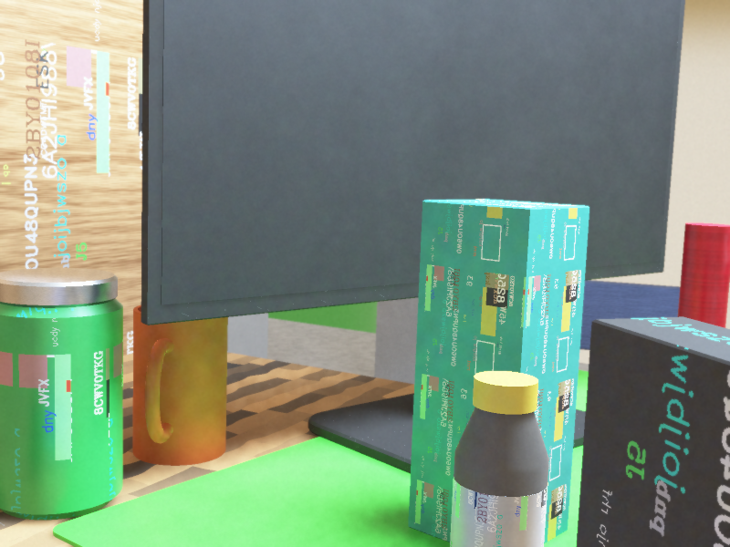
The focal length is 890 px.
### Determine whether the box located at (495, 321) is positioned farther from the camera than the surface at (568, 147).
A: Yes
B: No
B

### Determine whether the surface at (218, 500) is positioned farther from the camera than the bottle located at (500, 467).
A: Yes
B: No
A

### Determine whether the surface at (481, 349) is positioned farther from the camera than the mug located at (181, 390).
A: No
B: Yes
A

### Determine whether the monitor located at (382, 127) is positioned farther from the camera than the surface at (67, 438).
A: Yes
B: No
A

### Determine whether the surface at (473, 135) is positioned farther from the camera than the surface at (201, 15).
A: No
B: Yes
B

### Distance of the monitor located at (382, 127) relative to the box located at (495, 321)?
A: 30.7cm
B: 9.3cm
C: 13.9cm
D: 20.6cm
D

